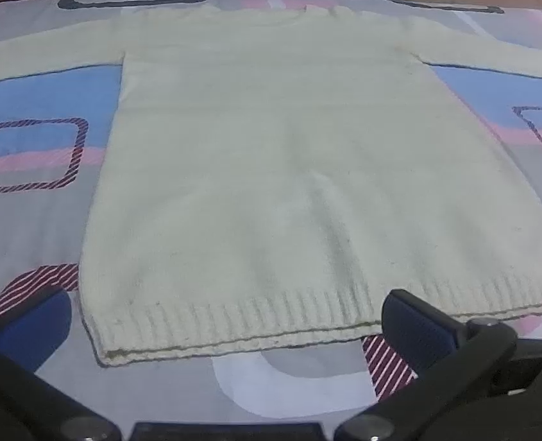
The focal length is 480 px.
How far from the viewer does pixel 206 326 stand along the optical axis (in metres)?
0.26

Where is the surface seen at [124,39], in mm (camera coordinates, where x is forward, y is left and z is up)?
(548, 183, 227)

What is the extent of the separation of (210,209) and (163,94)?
0.18 m

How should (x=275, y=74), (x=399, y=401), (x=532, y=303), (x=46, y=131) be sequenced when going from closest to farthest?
(x=399, y=401)
(x=532, y=303)
(x=46, y=131)
(x=275, y=74)

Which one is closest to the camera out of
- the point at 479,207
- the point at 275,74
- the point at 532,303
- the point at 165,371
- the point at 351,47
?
the point at 165,371

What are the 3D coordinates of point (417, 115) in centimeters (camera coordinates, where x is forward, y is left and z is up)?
(45.1, -14.7, 10.2)

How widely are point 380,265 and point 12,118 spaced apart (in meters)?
0.37

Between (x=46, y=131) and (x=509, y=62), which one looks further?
(x=509, y=62)

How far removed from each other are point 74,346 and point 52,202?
5.19 inches

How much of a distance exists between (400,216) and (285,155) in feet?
0.36

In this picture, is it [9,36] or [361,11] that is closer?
[9,36]

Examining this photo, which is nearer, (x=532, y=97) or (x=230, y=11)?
(x=532, y=97)

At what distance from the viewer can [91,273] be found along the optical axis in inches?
11.03

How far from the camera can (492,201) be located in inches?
14.05

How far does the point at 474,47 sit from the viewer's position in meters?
0.60

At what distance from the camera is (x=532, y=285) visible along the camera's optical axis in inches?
11.49

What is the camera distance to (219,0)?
0.68 m

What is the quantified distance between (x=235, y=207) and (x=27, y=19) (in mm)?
510

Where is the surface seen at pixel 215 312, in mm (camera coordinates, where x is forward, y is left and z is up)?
(270, 32, -53)

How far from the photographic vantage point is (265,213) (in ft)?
1.11

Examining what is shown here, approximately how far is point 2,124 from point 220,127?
0.712ft

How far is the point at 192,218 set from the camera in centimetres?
32.7

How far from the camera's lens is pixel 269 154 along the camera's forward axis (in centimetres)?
39.0
